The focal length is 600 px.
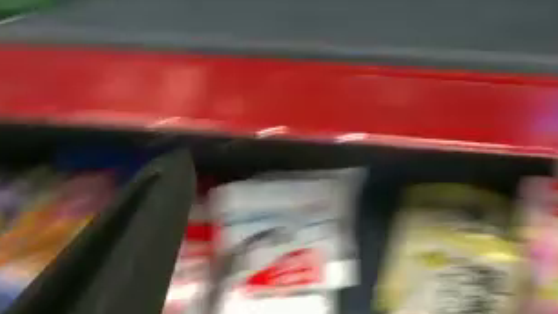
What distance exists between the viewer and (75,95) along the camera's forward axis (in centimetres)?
34.9

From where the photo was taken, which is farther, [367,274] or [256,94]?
[367,274]

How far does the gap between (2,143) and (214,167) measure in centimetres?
28.7

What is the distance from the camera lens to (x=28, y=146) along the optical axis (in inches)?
34.47

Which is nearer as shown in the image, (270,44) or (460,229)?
(270,44)

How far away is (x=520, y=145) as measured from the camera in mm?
288

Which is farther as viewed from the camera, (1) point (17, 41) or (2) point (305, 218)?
(2) point (305, 218)

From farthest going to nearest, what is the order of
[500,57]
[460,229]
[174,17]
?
1. [460,229]
2. [174,17]
3. [500,57]

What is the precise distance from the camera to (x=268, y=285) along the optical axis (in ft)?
2.201

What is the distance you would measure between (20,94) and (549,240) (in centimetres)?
43.1

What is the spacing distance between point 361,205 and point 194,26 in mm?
461

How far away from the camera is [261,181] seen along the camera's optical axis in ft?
2.493

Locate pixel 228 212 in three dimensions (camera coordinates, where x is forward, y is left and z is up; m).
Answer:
(0.733, 0.055, -0.068)

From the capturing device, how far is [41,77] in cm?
35.1

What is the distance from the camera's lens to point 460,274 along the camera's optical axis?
0.648 m

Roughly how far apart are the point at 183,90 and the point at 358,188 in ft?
1.590

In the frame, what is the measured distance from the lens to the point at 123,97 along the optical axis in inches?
13.42

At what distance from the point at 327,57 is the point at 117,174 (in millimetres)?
570

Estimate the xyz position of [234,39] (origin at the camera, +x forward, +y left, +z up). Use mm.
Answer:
(332, 21, 61)

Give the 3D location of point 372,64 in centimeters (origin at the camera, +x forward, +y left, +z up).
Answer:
(30.4, -4.9, 4.6)

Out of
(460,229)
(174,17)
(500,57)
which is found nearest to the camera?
(500,57)

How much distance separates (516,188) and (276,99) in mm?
512

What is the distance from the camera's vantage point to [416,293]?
2.103 feet
